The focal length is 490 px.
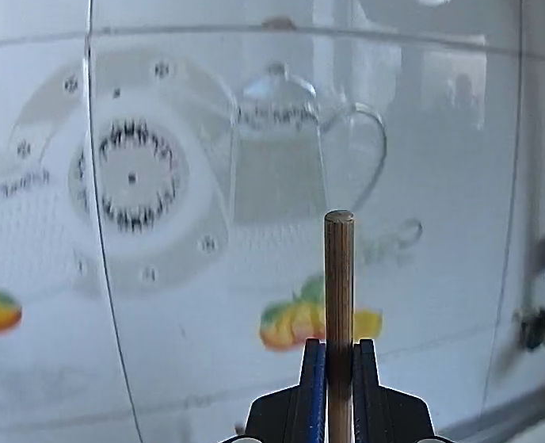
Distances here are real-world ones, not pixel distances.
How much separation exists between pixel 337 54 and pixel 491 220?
19.8 centimetres

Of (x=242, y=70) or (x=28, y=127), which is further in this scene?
(x=242, y=70)

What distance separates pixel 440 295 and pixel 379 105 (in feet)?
0.555

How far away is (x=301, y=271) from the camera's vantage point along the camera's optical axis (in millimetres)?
337

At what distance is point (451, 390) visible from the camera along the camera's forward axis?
0.421m

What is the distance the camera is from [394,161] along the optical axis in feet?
1.114

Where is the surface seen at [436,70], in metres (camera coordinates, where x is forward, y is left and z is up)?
(0.333, -0.118, 0.112)

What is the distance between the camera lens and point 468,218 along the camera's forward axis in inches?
14.79

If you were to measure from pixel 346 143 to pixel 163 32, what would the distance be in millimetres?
141

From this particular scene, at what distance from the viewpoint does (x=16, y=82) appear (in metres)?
0.247

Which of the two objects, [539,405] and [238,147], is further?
[539,405]

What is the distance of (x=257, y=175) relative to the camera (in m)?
0.310

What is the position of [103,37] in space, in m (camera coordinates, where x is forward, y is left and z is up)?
(0.258, 0.101, 0.105)

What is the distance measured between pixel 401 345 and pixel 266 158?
0.195 m

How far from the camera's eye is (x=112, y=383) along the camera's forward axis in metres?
0.310

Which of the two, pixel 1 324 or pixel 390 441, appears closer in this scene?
pixel 390 441

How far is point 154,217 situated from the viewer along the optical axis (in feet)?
0.966

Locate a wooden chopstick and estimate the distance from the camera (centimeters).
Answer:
[340, 416], 11.5 centimeters
